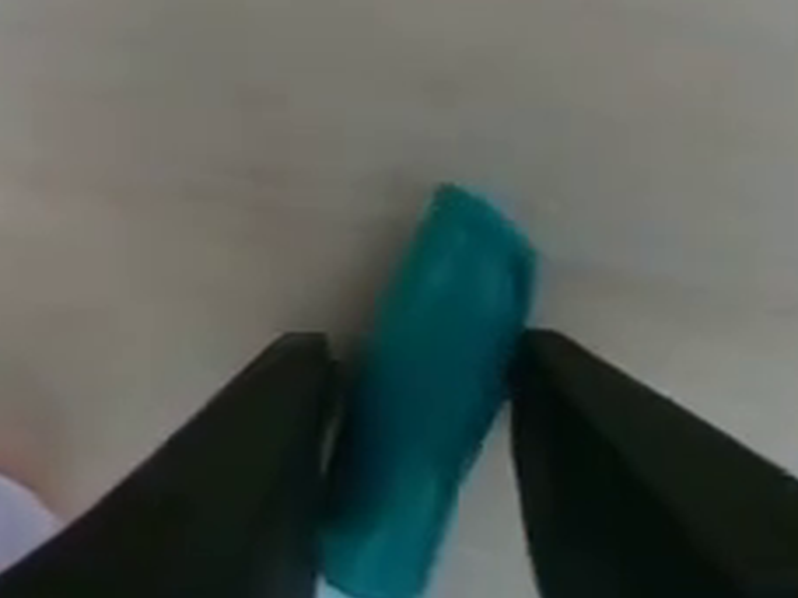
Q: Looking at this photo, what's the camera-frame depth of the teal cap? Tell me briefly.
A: Approximately 0.094 meters.
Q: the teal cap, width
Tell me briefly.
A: Best guess: 0.012 meters.
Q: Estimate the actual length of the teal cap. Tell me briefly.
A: Best guess, 0.036 meters.
